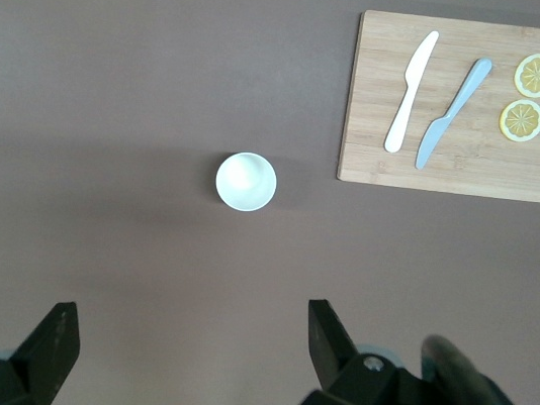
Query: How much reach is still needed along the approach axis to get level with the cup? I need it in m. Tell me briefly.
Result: The approach depth from the fingertips to the cup is about 0.404 metres.
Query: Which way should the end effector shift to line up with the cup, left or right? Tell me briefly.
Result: To line up with the cup, the gripper must shift right.
